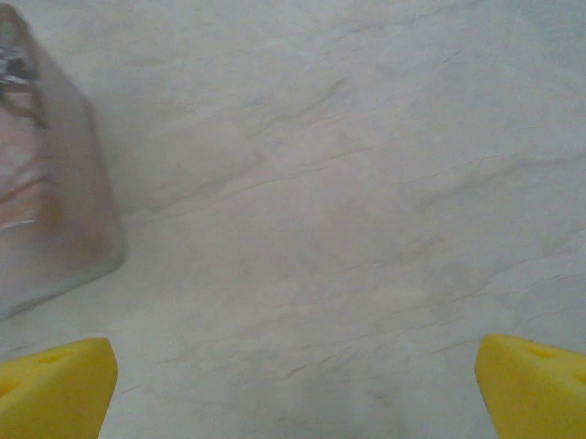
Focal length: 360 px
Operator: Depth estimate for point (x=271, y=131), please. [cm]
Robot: 28.0cm.
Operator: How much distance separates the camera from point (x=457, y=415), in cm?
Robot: 19.2cm.
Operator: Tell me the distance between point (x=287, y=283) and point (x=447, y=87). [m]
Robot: 0.201m.
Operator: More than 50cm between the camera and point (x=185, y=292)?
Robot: No.
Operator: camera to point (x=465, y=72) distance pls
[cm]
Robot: 28.7cm.
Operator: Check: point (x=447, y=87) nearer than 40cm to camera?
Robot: Yes.
